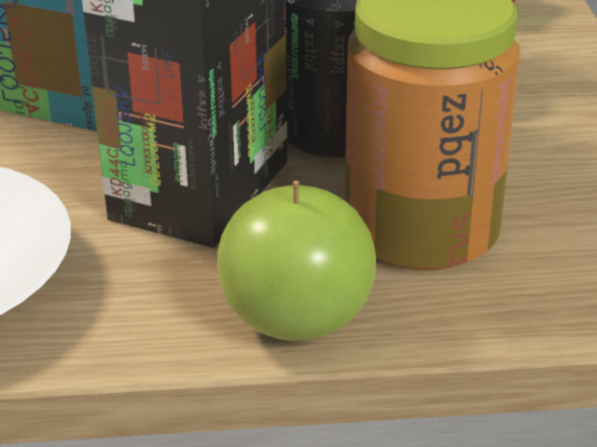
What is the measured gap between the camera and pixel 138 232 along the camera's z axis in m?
0.614

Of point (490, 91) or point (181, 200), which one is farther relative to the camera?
point (181, 200)

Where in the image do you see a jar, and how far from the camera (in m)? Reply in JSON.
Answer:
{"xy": [430, 126], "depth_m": 0.534}

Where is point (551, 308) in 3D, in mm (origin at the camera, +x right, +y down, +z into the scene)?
(117, 39, 562)

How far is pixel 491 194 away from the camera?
1.866ft

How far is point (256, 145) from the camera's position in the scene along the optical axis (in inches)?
24.46

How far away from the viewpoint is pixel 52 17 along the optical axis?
66.3 cm

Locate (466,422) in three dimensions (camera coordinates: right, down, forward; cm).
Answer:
(19.2, 22.7, 138.7)

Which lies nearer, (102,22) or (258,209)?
(258,209)

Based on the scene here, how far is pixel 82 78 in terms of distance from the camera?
2.225 feet

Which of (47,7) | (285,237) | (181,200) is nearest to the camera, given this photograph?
(285,237)

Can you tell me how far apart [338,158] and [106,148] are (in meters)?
0.138

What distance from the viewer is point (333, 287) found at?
0.508 meters

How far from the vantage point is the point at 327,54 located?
630mm

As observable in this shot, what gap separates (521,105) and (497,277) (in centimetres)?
17.0

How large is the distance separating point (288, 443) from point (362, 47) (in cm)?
88.1

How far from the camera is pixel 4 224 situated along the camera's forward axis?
605 millimetres

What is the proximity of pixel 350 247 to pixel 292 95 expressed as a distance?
164 millimetres
